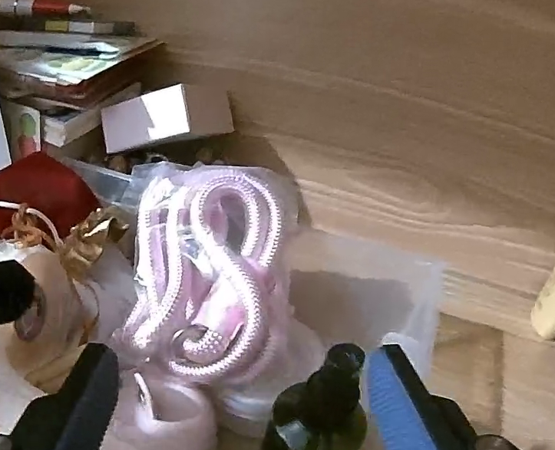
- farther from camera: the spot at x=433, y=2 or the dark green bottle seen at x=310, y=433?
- I'd go with the spot at x=433, y=2.
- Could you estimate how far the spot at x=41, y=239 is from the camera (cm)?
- 21.4 centimetres.
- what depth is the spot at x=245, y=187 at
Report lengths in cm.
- About 24.3 centimetres.
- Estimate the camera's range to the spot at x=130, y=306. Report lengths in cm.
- Looks like 24.7 centimetres.
